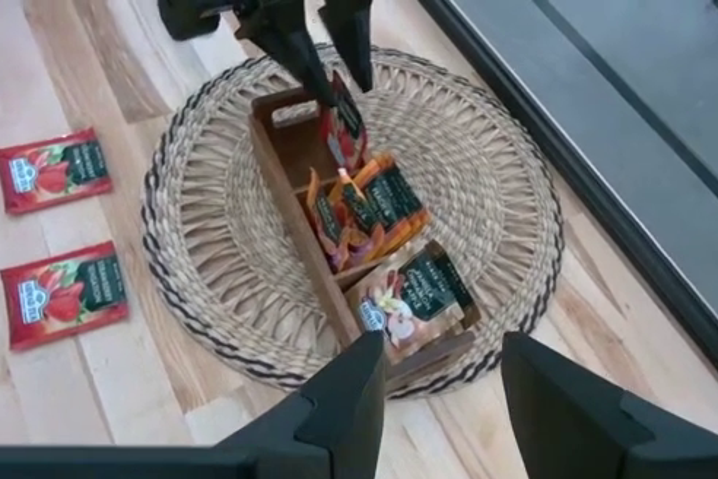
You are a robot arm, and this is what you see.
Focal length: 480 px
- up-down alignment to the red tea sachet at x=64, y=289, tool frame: Down 3 inches.
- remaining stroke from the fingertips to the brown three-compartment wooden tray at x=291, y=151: 12 inches.
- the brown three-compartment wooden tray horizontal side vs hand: Left.
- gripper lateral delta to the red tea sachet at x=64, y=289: Left 10 inches.
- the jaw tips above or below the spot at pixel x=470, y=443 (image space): Above.
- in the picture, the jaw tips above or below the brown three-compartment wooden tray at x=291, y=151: Below.
